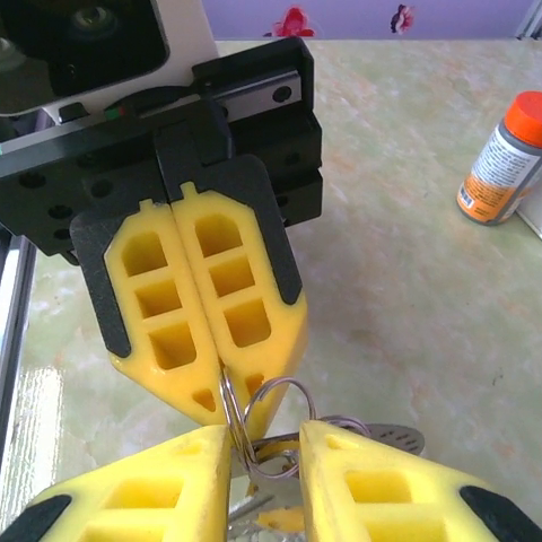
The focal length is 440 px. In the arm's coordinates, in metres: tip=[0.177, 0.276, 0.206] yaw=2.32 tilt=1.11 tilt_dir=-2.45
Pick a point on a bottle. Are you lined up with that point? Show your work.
Bottle: at (541, 121)
Spot straight below the gripper: (258, 464)
Gap right in the image ≈ 0.224 m
Gap up in the image ≈ 0.261 m
Image right, in the arm's axes = (cos(yaw), sin(yaw)) = (cos(2.32), sin(2.32)) = (-0.681, 0.732)
Image up, in the arm's axes = (-sin(yaw), cos(yaw)) = (-0.732, -0.681)
Move = gap right × image right + gap up × image up = 0.224 × (-0.681, 0.732) + 0.261 × (-0.732, -0.681) = (-0.344, -0.014) m
Goal = tip + move = (0.177, 0.276) + (-0.344, -0.014) = (-0.167, 0.262) m
Length of the move = √((-0.344)² + (-0.014)²) = 0.344 m
Lined up (within 0.02 m)? 0.344 ≥ 0.02, so no
